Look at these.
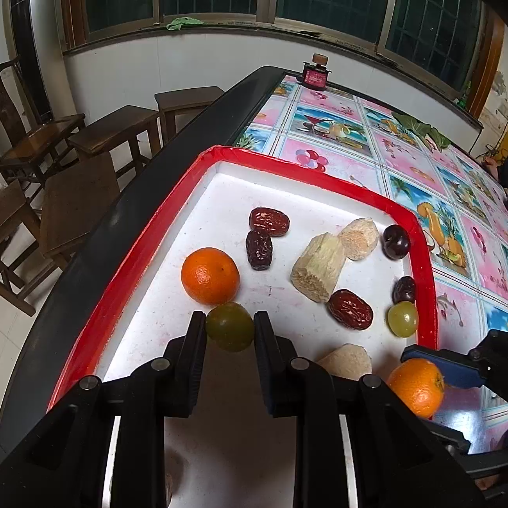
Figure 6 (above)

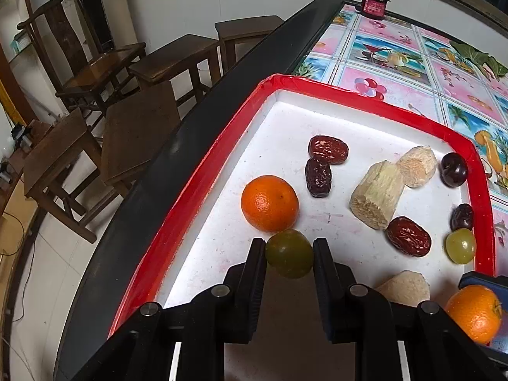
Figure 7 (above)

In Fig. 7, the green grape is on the right.
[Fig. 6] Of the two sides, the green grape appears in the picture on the right.
